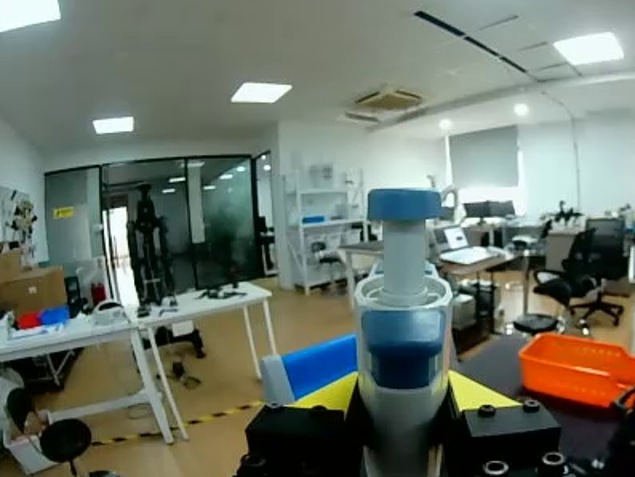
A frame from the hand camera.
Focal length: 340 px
Q: I'd like the distance from the camera to the spot at 163,277.
A: It's roughly 2.99m from the lens.
Q: Tell me if the spot at 187,397 is beyond 1m from the camera. Write 1 for yes and 0 for no.
A: 1
Q: If I'm looking through this camera, how far away is the spot at 277,52?
A: About 2.73m.
Q: Work out which of the spot at 386,68 and the spot at 437,44 is closer to the camera.
A: That would be the spot at 437,44.
Q: What's the as-the-crow-flies distance from the spot at 386,68 to the spot at 551,140?
A: About 3.28m.
Q: So how far is the spot at 187,397 from the spot at 163,277?
A: Close to 1.23m.
Q: What distance separates the spot at 115,159 from the camera?
A: It's about 4.94m away.
Q: Guess how far the spot at 551,140 is from the lens.
A: It's roughly 4.39m from the lens.
